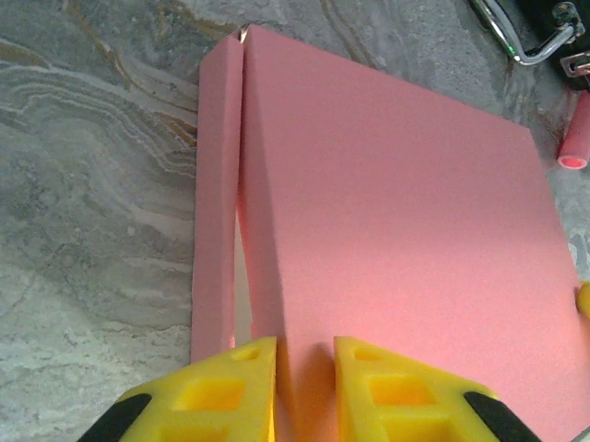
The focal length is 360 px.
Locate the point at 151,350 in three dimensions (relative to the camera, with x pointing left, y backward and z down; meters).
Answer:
(0.050, -0.121, 0.044)

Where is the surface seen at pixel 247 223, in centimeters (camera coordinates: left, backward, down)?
(1.5, -10.3, 0.0)

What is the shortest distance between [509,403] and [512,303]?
0.130 ft

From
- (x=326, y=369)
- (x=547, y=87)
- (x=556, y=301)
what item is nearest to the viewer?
(x=326, y=369)

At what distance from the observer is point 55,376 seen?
0.345ft

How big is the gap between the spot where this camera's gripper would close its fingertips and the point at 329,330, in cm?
1.0

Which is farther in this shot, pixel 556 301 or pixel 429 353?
pixel 556 301

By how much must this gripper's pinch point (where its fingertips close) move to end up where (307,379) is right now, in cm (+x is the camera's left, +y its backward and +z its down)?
(-0.1, 0.7, 0.3)

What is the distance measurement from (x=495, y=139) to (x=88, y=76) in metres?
0.176

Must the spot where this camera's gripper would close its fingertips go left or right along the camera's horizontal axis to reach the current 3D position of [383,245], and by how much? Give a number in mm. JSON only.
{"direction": "right", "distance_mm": 26}

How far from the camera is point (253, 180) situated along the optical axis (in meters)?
0.102

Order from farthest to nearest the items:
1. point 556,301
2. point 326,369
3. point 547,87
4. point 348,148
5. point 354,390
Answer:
point 547,87
point 556,301
point 348,148
point 326,369
point 354,390

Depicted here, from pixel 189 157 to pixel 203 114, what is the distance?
0.017 meters

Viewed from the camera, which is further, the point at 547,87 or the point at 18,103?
the point at 547,87

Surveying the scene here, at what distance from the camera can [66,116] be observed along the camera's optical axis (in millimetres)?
104

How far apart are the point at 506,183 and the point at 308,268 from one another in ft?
0.422

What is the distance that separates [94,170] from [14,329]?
0.049m

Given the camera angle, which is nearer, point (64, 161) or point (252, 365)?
point (252, 365)

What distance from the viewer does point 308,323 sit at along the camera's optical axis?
0.093 m

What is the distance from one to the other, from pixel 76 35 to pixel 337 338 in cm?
11.2

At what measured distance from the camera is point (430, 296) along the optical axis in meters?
0.123

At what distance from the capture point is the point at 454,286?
0.132 m

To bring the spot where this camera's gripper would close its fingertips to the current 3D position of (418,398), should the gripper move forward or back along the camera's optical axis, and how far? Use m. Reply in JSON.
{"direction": "back", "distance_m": 0.025}

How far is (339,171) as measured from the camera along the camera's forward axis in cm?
11.2

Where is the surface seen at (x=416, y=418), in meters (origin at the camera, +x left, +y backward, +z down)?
(-0.019, -0.057, 0.032)

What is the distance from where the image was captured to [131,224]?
116mm

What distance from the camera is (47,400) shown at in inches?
4.11
